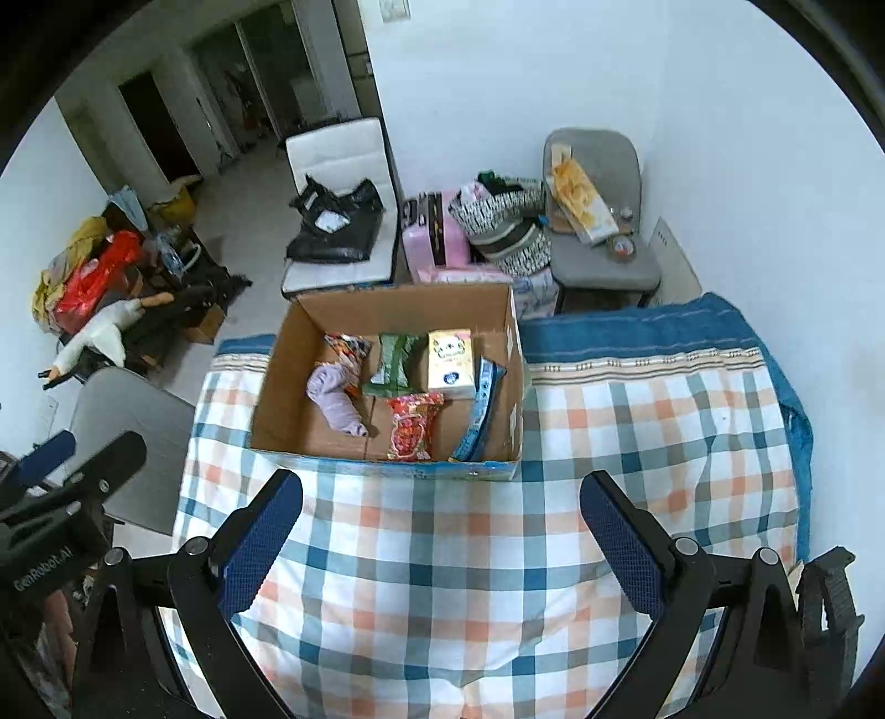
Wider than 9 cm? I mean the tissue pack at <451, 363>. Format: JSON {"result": false}
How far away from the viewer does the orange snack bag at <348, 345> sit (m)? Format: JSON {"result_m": 0.503}
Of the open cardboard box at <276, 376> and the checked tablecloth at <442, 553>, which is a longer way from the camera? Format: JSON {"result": "open cardboard box"}
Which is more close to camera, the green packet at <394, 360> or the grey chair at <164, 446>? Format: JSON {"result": "green packet"}
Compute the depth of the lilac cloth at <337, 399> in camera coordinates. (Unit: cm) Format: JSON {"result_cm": 45.5}
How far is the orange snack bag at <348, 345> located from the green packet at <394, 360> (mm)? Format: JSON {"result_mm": 82}
